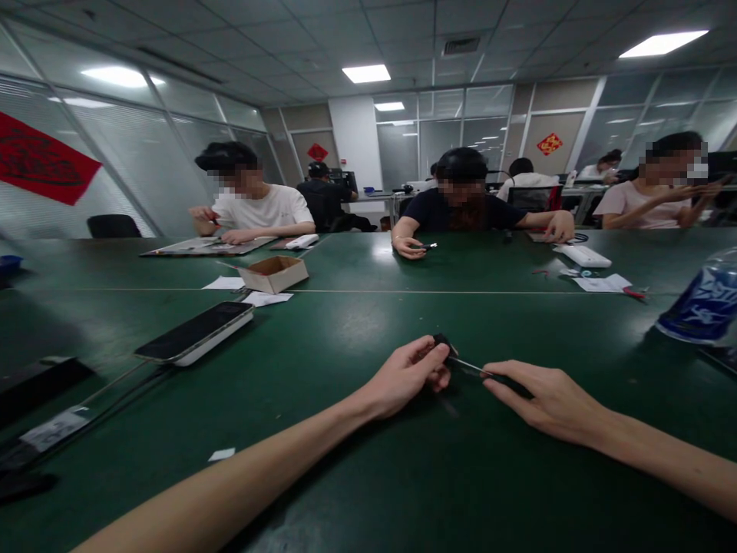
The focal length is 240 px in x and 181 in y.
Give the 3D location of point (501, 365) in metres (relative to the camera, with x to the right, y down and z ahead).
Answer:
(0.149, 0.134, 0.248)

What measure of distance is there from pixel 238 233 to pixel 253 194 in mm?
310

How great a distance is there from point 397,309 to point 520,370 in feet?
0.932

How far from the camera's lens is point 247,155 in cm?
112.3

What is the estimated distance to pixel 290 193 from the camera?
1242 mm

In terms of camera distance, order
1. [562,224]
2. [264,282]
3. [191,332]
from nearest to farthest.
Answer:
[191,332]
[264,282]
[562,224]

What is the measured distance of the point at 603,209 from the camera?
110.3cm

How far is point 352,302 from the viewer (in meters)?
0.551

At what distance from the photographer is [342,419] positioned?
235 millimetres

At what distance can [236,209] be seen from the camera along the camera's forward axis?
1.340 metres

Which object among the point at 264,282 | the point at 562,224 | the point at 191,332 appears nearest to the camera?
the point at 191,332

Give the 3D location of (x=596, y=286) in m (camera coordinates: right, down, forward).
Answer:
(0.531, 0.032, 0.485)

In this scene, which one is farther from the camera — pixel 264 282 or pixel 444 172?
pixel 444 172

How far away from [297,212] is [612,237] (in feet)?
5.243

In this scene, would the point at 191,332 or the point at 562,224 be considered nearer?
the point at 191,332

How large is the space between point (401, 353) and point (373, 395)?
0.067m

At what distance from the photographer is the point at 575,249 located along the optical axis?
62.9 cm

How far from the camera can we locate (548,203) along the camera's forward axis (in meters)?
1.945

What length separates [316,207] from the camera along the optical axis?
2.360 m

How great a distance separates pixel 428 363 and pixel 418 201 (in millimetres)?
978

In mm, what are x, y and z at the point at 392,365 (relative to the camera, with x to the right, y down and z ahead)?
(29, 138, 276)

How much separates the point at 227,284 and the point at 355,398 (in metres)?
0.585
